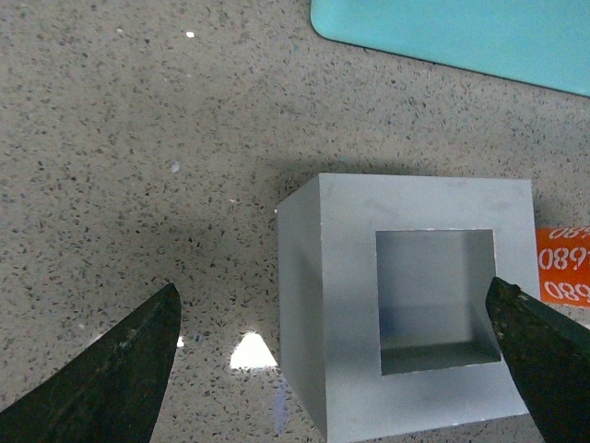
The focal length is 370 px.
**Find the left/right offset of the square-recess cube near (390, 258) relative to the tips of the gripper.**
Close to 27 millimeters to the right.

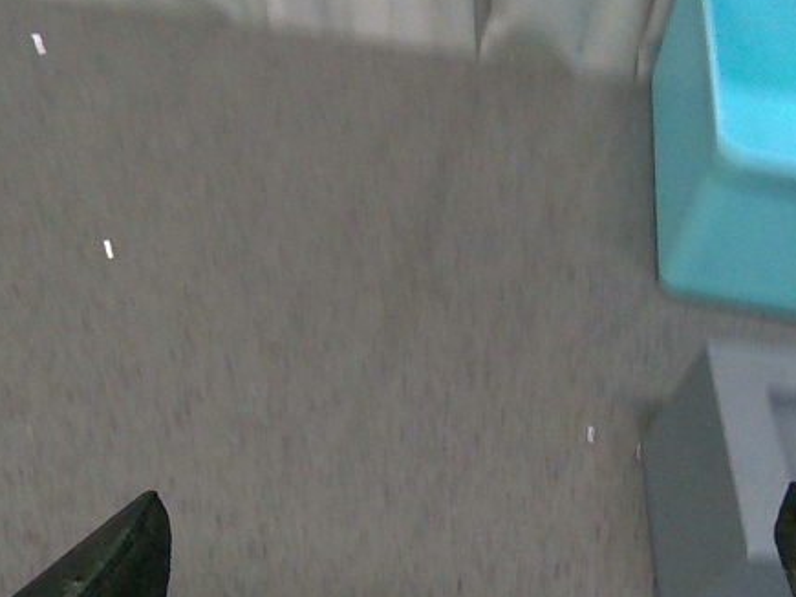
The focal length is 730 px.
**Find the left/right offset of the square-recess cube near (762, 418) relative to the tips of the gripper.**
Close to 124 millimeters to the right.

